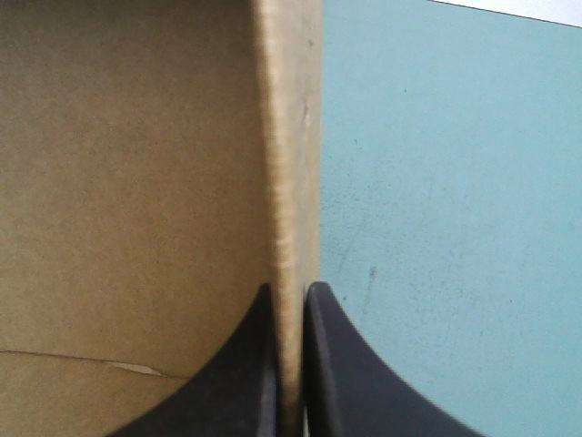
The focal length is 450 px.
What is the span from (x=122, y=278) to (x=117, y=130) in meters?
0.061

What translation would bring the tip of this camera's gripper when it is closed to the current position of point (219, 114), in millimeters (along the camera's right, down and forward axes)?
(-27, -62, 42)

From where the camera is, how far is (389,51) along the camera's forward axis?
20.84 inches

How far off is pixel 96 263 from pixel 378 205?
12.86 inches

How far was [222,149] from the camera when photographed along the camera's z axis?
0.168 metres

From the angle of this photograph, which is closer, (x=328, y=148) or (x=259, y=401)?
(x=259, y=401)

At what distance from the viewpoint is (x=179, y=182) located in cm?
17.4

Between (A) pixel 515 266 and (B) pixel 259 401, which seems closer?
(B) pixel 259 401

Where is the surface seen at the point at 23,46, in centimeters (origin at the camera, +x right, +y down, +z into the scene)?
(-9.9, -5.6, 16.8)

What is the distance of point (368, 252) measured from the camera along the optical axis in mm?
447

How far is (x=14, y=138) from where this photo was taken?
0.178 meters

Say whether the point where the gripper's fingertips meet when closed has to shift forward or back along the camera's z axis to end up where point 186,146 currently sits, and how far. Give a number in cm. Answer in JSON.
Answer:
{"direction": "forward", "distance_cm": 4.7}

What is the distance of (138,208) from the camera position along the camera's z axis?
7.03 inches

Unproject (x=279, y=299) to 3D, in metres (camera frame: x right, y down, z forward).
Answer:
(-0.002, 0.019, 0.084)

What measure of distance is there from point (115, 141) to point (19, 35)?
52mm

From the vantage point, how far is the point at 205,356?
0.632 ft

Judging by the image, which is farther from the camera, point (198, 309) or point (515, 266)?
point (515, 266)

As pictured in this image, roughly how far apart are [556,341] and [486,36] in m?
0.345

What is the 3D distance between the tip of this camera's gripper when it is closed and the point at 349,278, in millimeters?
324

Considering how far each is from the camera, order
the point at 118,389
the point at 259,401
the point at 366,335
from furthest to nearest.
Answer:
the point at 366,335 → the point at 118,389 → the point at 259,401

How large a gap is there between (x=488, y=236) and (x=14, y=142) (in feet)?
1.366

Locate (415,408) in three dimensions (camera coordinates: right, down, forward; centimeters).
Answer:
(1.9, 3.1, 6.7)

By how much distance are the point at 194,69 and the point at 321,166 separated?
0.326 metres

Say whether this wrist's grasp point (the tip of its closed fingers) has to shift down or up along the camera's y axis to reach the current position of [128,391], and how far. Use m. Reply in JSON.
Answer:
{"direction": "down", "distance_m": 0.053}

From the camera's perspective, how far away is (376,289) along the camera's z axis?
434mm

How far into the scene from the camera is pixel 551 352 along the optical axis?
41.3 centimetres

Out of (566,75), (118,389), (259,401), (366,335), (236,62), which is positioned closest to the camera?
(259,401)
